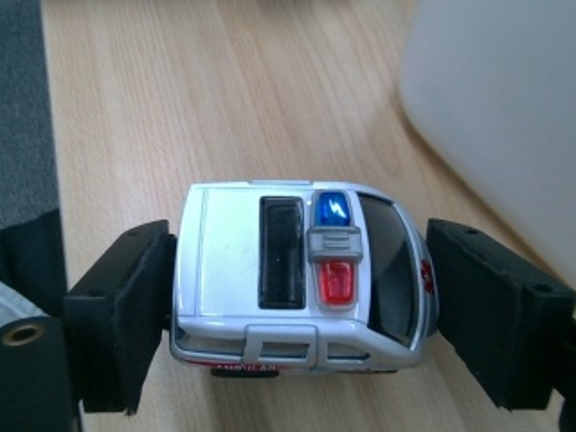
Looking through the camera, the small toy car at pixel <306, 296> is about 7.9 centimetres away.
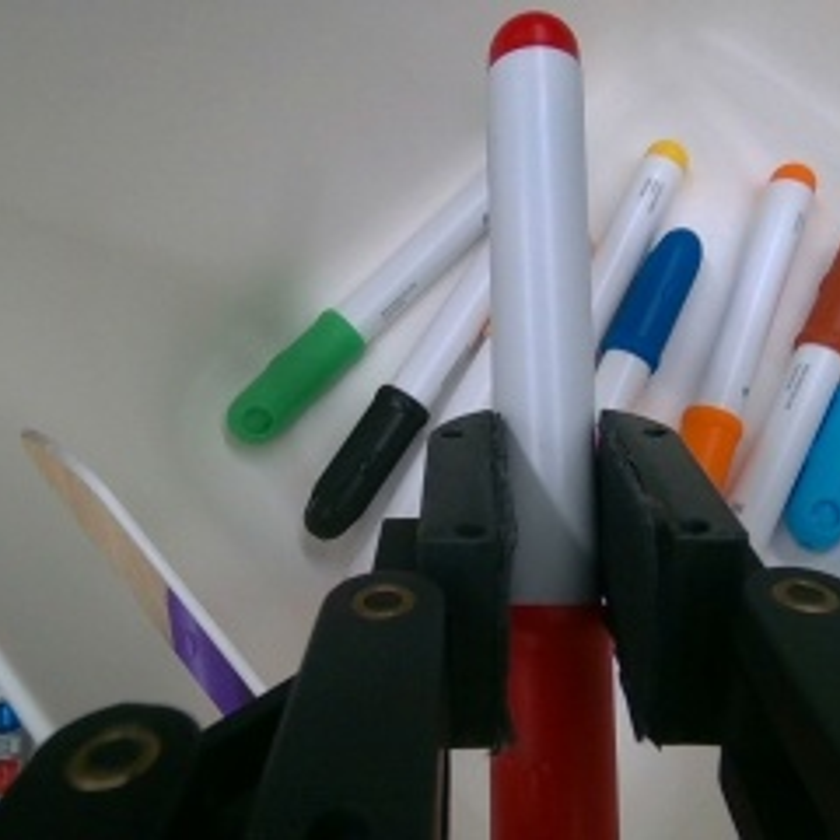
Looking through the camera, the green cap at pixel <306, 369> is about 22.7 centimetres away.
